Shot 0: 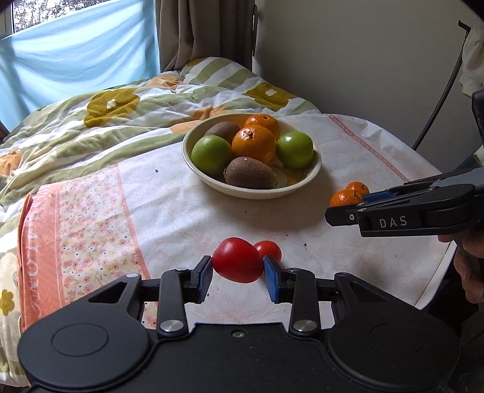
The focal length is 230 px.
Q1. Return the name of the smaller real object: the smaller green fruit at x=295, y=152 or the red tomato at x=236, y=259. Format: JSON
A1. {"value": "red tomato"}

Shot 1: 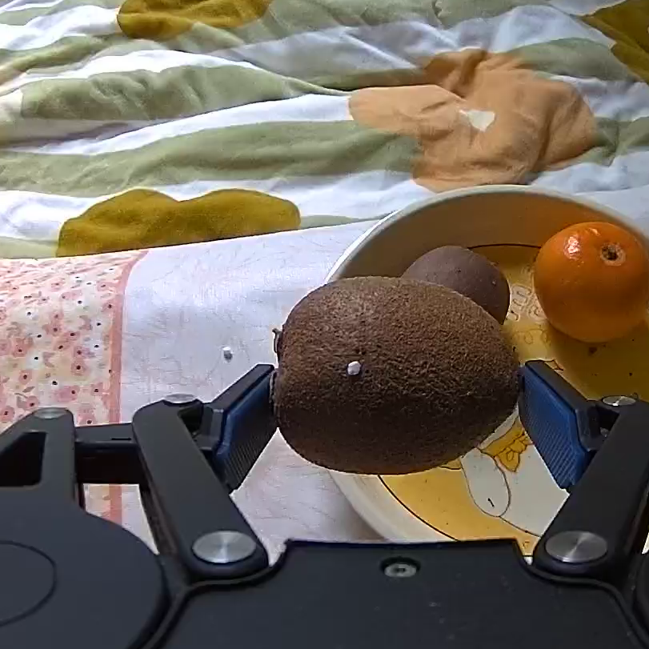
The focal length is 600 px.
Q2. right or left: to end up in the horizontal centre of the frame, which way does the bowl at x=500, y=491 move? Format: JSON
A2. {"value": "left"}

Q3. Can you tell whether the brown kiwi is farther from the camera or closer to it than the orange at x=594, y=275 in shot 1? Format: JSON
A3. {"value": "closer"}

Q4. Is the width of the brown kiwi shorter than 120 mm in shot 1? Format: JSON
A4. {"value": true}

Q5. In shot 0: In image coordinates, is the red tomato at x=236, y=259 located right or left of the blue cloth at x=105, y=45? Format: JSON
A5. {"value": "right"}

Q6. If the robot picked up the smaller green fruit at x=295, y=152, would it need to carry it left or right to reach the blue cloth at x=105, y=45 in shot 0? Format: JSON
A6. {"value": "left"}

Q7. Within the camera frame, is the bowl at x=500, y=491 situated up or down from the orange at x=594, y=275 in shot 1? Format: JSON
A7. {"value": "down"}

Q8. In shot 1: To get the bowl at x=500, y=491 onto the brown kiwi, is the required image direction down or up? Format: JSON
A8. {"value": "up"}

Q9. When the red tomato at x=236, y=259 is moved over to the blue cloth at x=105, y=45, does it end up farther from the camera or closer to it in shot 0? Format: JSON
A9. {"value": "farther"}

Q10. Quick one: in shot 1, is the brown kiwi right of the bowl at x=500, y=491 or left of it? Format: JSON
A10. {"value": "left"}

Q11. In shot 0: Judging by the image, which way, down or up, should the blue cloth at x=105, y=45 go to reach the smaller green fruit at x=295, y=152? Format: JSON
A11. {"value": "down"}

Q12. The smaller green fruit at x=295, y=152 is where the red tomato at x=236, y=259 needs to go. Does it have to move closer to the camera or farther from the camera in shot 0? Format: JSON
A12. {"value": "farther"}

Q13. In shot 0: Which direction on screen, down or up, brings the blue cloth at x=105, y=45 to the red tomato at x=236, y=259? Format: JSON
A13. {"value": "down"}

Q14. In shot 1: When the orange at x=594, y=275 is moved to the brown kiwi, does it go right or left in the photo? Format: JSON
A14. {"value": "left"}

